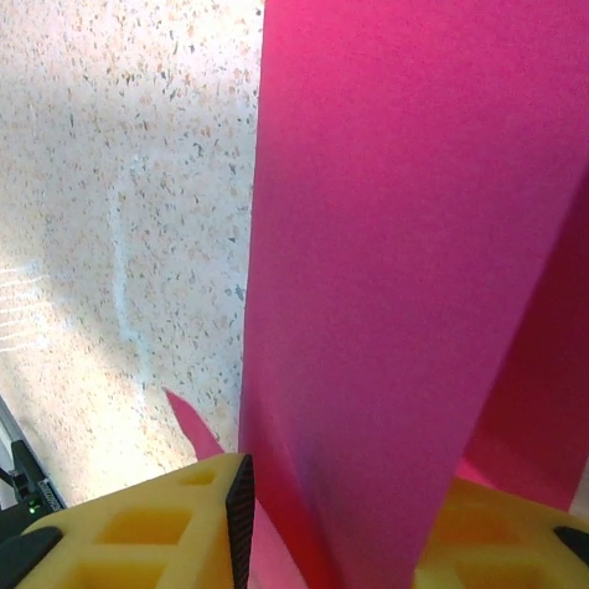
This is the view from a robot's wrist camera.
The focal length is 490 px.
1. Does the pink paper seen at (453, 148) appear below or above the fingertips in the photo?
above
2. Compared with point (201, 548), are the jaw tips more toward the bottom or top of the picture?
top
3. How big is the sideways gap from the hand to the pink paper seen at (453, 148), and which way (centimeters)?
right: 2.0 cm
